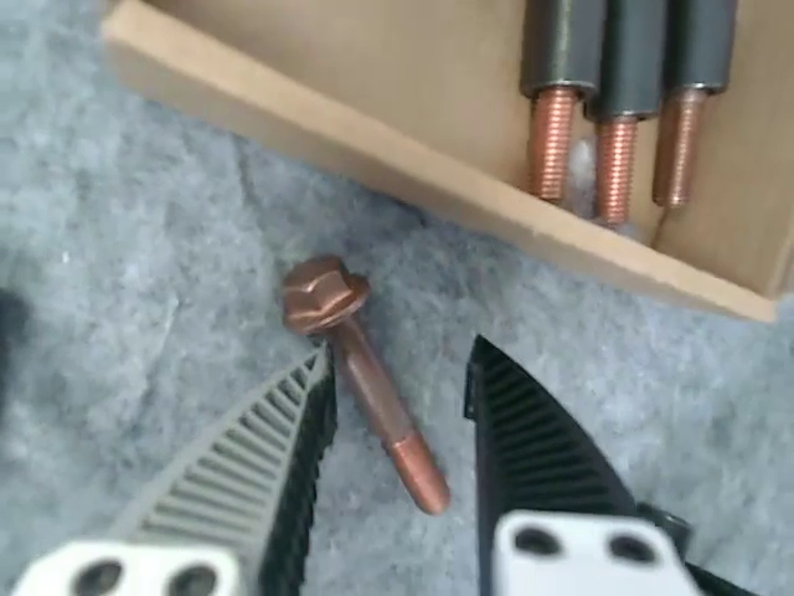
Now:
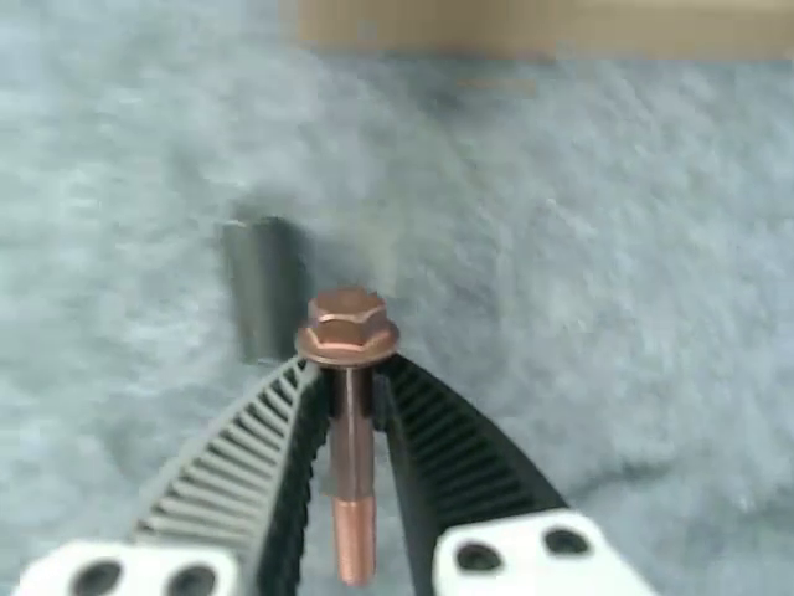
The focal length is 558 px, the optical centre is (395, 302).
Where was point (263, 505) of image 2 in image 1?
on the gripper
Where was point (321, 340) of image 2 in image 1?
moved
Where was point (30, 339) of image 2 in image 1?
out of view
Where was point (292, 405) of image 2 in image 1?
on the gripper
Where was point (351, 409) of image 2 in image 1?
moved
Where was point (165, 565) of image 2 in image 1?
on the gripper
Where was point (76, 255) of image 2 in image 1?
out of view
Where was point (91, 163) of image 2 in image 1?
out of view
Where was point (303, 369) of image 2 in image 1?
on the gripper
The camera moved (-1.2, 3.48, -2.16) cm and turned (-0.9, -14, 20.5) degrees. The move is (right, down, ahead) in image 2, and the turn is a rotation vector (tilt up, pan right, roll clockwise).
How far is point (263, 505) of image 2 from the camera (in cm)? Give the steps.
In image 1: it moves with the camera, so can't triangulate
Estimated depth ≈ 8.6 cm
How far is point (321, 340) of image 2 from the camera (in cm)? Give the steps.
In image 1: it moved, so can't triangulate
Estimated depth ≈ 11.4 cm
